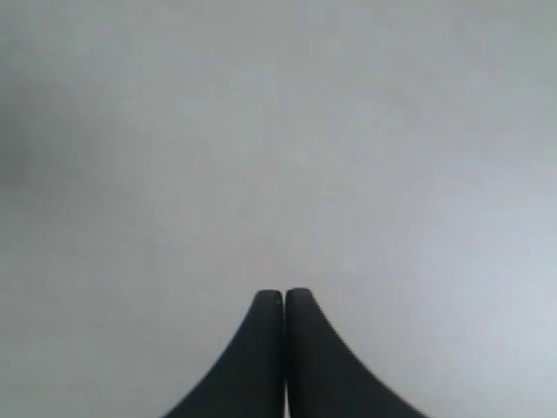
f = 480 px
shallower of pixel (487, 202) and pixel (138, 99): pixel (138, 99)
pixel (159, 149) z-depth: 6.3 inches
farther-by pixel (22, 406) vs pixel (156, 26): 0.9 inches
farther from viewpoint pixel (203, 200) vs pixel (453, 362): pixel (453, 362)
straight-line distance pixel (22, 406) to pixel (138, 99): 4.5 inches
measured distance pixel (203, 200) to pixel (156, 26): 2.3 inches
